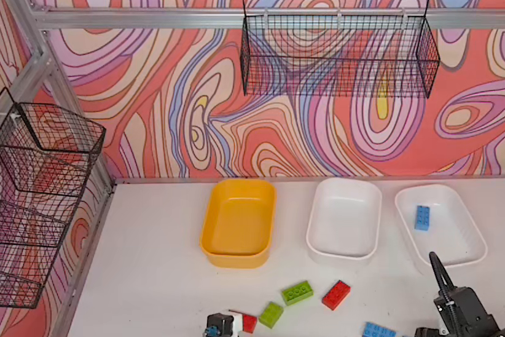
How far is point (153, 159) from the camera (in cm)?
123.6
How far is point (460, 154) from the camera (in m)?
1.25
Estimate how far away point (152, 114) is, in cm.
113.4
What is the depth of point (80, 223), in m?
1.15
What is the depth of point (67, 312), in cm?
103.4
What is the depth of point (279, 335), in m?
0.95
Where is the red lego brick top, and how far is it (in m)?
(333, 299), 0.991 m
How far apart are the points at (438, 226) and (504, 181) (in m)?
0.30
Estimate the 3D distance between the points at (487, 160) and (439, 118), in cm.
22.2
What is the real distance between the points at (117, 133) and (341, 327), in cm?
75.4
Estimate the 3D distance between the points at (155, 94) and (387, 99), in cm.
56.9
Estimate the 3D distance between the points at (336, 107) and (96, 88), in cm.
57.5
